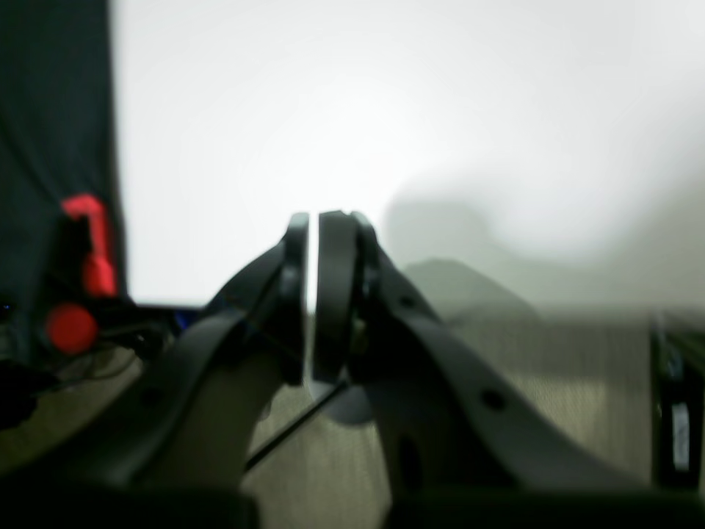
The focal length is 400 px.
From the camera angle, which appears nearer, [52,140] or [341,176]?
[341,176]

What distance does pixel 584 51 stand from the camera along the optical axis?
0.397ft

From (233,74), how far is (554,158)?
0.137 metres

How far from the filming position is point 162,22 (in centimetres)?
19.3

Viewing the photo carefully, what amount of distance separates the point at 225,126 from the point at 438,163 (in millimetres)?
102

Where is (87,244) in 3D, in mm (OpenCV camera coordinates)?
(-160, -12, 231)

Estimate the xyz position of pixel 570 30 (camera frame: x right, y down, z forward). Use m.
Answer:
(0.065, -0.069, 0.122)

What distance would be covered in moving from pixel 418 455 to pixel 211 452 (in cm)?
3.9

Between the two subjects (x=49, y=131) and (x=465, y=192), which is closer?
(x=465, y=192)

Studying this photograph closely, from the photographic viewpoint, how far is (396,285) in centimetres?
9.2

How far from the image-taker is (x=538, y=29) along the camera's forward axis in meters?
0.126

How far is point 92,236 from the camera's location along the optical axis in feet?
0.744

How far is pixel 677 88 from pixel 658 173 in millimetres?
23

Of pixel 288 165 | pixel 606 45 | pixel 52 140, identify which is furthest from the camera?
pixel 52 140

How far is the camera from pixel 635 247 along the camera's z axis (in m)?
0.121

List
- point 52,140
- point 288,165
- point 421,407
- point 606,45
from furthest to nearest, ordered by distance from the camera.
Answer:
point 52,140
point 288,165
point 606,45
point 421,407

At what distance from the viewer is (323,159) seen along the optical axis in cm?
16.2

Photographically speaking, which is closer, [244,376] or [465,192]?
[244,376]

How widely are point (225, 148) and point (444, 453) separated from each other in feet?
0.534

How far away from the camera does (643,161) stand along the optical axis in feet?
0.387

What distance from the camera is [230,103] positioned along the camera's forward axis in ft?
0.589

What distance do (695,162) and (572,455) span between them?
0.102 meters

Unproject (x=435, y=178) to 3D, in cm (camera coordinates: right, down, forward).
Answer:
(2.9, -3.0, 14.3)
